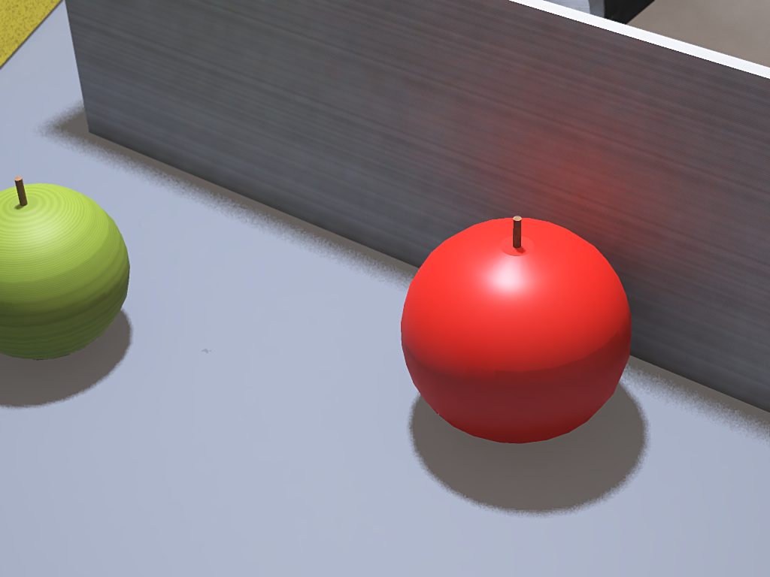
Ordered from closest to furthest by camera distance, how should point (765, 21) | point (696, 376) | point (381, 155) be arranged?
point (696, 376) < point (381, 155) < point (765, 21)

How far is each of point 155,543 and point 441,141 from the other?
0.17 meters

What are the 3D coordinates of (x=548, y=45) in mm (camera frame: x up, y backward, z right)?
(75, -486, 50)

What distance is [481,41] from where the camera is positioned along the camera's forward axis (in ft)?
1.65

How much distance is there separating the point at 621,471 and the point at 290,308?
13.7 centimetres

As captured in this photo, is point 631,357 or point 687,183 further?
point 631,357

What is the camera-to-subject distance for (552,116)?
500 mm

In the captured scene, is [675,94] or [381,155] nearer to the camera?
[675,94]

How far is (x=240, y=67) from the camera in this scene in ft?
1.90

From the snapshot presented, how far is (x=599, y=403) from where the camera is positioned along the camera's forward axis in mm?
482

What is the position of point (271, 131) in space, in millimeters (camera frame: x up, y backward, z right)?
(58, -588, -42)

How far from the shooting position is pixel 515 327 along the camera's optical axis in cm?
46.2

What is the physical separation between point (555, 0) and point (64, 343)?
25.6cm

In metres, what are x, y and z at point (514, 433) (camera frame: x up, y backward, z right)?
(-0.044, -0.478, 0.039)

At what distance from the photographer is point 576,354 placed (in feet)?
1.52

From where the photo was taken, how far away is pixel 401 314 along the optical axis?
0.56 m

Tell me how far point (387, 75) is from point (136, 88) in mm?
133

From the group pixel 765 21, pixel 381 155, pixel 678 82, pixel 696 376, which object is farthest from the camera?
pixel 765 21

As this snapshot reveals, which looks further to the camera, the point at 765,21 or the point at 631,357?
the point at 765,21

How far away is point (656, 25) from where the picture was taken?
70.6cm

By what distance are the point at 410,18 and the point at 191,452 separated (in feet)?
0.52

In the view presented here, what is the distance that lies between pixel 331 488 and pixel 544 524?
6.7 cm

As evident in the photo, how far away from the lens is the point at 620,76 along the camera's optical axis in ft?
1.56
